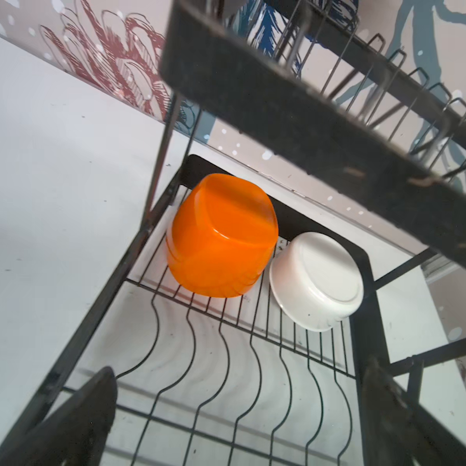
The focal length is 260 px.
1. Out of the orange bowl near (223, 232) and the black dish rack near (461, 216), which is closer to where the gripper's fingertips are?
the black dish rack
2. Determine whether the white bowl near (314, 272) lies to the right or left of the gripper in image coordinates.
right
